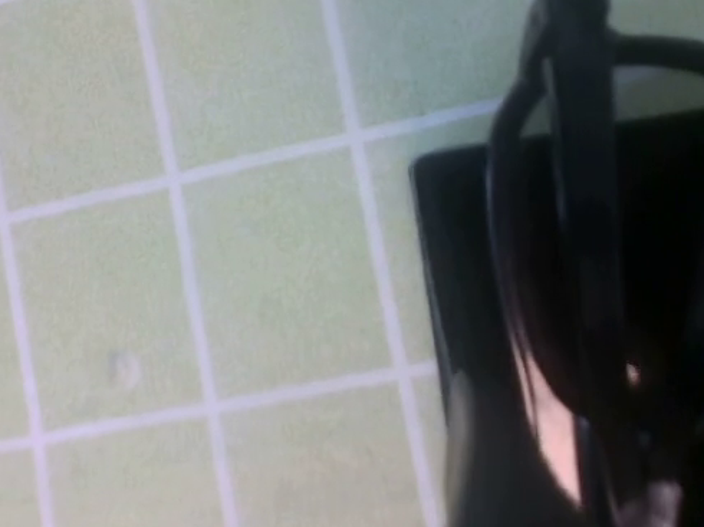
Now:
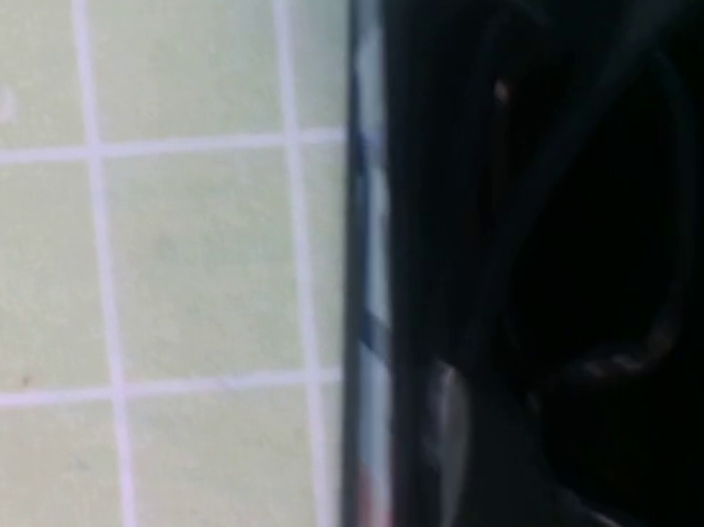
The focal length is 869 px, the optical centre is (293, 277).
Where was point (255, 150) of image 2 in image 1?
[365, 386]
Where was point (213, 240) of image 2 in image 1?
[333, 481]
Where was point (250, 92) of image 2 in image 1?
[354, 330]
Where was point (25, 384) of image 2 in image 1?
out of view
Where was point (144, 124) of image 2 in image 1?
[256, 372]
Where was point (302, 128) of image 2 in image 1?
[410, 360]
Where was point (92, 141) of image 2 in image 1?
[210, 394]
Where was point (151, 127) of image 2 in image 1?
[263, 374]
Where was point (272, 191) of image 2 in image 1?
[387, 426]
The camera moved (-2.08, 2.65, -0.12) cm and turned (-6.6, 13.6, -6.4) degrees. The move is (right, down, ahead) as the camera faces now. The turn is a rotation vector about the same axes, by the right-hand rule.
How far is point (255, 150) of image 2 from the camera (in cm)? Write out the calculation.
In image 1: (365, 386)
Lens distortion: small
With the camera's turn undone = (365, 386) rotated by (6.6, -13.6, 6.4) degrees = (151, 281)
Shift in y = 281 − 150 = 131 px
Pixels from centre = 281 − 277 = 4 px
Depth = (focal length × move down − pixels from centre × move ahead) / shift = (869 × 2.65 − 4 × (-0.12)) / 131 = (2302.85 − (-0.48)) / 131 = 2303.33 / 131 = 17.6 cm
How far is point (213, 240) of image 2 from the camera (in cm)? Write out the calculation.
In image 1: (333, 481)
Lens distortion: small
With the camera's turn undone = (333, 481) rotated by (6.6, -13.6, 6.4) degrees = (108, 372)
Shift in y = 372 − 240 = 132 px
Pixels from centre = 372 − 277 = 95 px
Depth = (focal length × move down − pixels from centre × move ahead) / shift = (869 × 2.65 − 95 × (-0.12)) / 132 = (2302.85 − (-11.4)) / 132 = 2314.25 / 132 = 17.5 cm
